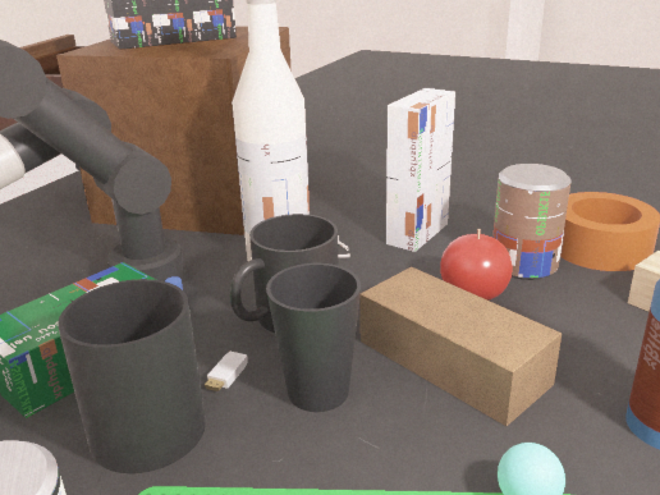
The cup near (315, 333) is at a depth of four hundred seventy-nine millimetres.
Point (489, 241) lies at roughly six hundred forty-three millimetres from the camera.
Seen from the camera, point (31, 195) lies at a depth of nine hundred sixty-two millimetres.
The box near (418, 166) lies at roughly seven hundred nineteen millimetres from the camera.
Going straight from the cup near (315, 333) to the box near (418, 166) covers three hundred five millimetres.
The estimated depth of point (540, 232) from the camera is six hundred seventy millimetres.
